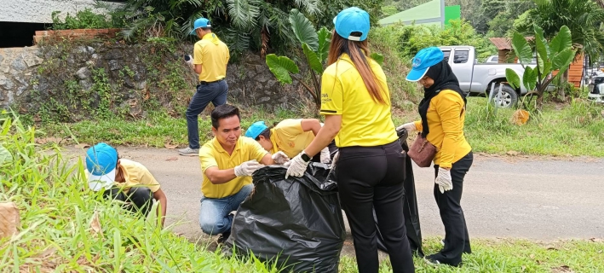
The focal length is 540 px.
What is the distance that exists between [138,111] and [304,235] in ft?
21.9

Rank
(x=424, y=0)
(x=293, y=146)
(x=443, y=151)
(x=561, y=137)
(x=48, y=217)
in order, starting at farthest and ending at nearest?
(x=424, y=0) → (x=561, y=137) → (x=293, y=146) → (x=443, y=151) → (x=48, y=217)

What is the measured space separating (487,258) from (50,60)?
782 cm

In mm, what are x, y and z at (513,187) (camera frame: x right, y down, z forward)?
(2559, 614, 6512)

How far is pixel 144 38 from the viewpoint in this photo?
32.0 feet

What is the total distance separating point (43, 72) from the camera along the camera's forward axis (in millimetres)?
8906

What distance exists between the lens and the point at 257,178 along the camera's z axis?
3.48 metres

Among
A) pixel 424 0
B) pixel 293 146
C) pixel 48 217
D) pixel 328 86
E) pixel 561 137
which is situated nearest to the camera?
pixel 48 217

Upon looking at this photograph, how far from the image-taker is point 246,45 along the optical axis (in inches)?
394

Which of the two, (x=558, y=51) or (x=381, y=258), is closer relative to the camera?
(x=381, y=258)

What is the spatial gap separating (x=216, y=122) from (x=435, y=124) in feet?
5.33

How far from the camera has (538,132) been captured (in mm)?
9211

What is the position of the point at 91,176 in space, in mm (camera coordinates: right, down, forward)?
(-1341, 252, 3426)

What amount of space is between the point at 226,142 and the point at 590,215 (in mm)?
3890

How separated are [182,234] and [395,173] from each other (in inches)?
88.7

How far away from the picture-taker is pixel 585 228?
5.13 metres

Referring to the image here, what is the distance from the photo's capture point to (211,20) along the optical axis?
983cm

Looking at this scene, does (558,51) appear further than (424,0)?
No

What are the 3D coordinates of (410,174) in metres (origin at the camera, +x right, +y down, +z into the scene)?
(0.84, 0.29, 4.18)

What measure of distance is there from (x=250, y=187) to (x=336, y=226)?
1178 millimetres

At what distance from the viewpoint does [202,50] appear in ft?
23.8

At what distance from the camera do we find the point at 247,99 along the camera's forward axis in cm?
1025

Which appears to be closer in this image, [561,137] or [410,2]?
[561,137]
